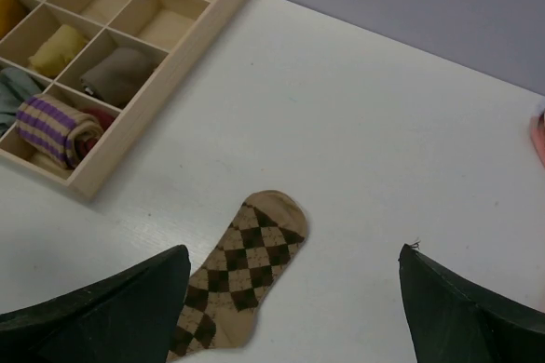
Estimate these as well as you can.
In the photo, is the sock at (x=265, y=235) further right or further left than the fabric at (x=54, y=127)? Right
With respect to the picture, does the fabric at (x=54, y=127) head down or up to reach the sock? Down
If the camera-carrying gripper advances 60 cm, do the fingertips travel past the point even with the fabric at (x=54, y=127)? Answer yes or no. Yes
